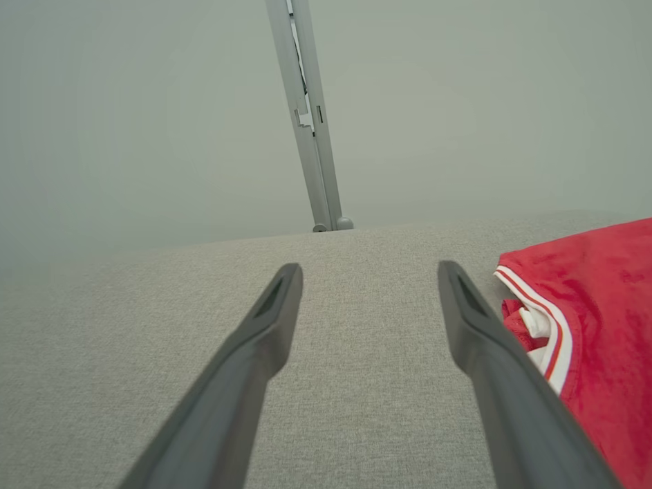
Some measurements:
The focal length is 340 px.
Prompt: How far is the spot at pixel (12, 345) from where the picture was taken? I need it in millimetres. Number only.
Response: 391

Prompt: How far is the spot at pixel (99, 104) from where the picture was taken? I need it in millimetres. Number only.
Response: 772

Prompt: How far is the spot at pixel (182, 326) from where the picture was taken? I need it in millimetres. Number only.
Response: 361

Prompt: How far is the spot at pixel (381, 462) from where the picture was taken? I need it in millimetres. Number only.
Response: 213

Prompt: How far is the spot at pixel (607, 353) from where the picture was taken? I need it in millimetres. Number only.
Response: 197

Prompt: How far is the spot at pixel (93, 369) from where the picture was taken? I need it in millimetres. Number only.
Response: 331

